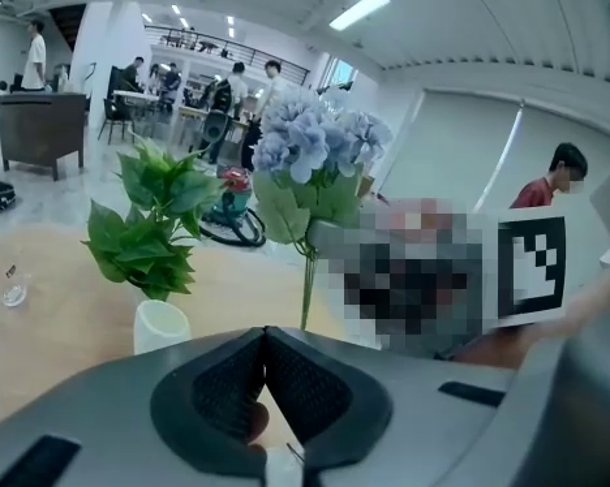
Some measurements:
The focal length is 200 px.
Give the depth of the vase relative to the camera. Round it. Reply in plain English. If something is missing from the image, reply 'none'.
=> The camera sees the vase at a depth of 16 cm.
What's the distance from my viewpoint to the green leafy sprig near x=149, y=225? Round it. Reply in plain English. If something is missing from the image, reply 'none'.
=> In this image, the depth of the green leafy sprig near x=149, y=225 is roughly 22 cm.
